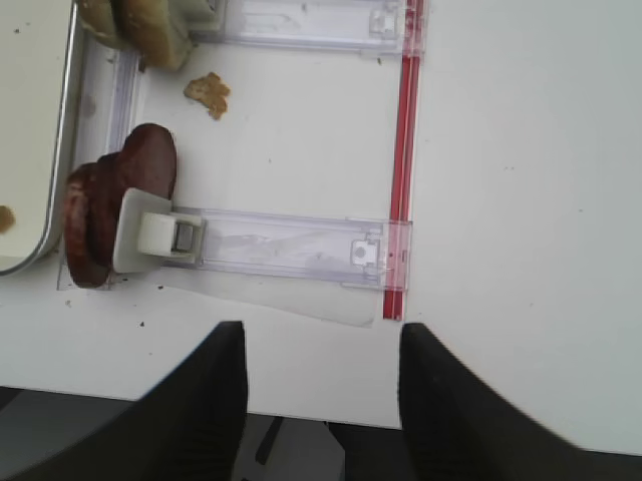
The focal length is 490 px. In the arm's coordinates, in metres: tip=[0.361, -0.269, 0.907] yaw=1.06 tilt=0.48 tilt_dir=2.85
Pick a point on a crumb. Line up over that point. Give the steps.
Crumb: pixel (208, 90)
Where the gripper would land: (352, 310)
Offset right in the picture ~ -0.082 m
Offset up in the picture ~ 0.124 m
Picture right, in the arm's axes = (cos(yaw), sin(yaw)) = (cos(1.06), sin(1.06)) = (0.489, 0.872)
Picture up, in the arm's axes = (-sin(yaw), cos(yaw)) = (-0.872, 0.489)
Move = offset right * picture right + offset up * picture up = -0.082 * (0.489, 0.872) + 0.124 * (-0.872, 0.489) = (-0.148, -0.011) m
Target = tip + move = (0.361, -0.269) + (-0.148, -0.011) = (0.213, -0.280) m
Distance to move = sqrt((-0.148)**2 + (-0.011)**2) = 0.148 m
Lined up to begin with (within 0.02 m)? 0.148 >= 0.02, so no
